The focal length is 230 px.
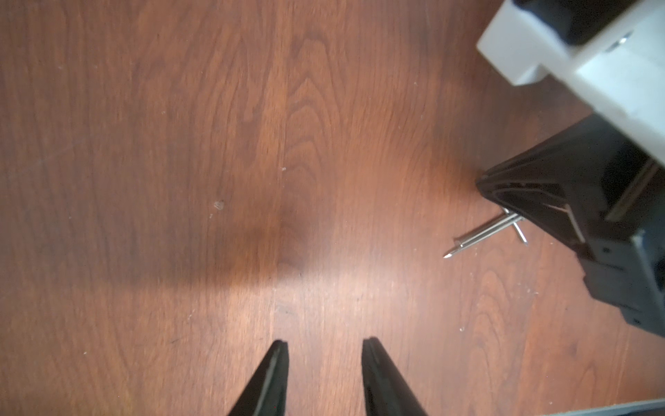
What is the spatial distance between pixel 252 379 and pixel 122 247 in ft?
0.403

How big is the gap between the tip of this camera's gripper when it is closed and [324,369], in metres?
0.103

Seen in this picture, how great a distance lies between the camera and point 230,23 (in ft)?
0.455

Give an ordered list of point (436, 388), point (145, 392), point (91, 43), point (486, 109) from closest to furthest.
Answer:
point (91, 43), point (145, 392), point (486, 109), point (436, 388)

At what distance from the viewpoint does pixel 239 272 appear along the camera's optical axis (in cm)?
15.4

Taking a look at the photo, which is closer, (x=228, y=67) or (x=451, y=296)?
(x=228, y=67)

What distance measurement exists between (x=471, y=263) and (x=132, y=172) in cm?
25.4

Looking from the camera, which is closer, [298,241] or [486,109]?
[298,241]

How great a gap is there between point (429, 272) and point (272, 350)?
14.9cm

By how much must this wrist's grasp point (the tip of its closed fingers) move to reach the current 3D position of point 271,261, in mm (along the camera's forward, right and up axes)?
(63, -39, 18)

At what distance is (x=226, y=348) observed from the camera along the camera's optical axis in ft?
0.515

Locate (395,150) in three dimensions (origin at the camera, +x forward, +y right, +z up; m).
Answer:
(0.171, 0.049, 0.040)

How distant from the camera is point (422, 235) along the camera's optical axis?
0.184m

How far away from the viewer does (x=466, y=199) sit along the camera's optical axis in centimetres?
19.0

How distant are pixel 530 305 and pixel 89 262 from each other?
350 millimetres

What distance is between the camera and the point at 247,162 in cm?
14.8

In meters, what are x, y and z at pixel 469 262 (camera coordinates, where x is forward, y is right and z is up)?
(0.199, 0.121, -0.043)

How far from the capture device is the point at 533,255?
216mm

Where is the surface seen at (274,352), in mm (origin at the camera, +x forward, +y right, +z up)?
(80, -19, -46)

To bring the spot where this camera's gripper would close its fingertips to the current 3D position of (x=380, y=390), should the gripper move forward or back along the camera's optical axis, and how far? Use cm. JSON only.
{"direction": "back", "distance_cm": 2.6}

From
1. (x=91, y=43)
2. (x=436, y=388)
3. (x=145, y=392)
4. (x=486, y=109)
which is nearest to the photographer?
(x=91, y=43)

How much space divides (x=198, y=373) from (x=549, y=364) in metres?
0.330

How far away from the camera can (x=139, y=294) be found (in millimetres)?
142

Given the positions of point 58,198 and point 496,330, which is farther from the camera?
point 496,330

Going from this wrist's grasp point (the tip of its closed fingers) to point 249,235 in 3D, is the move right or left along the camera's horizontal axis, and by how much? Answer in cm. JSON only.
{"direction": "left", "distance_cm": 5.2}

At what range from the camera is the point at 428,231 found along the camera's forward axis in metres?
0.185

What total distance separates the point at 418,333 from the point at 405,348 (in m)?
0.016
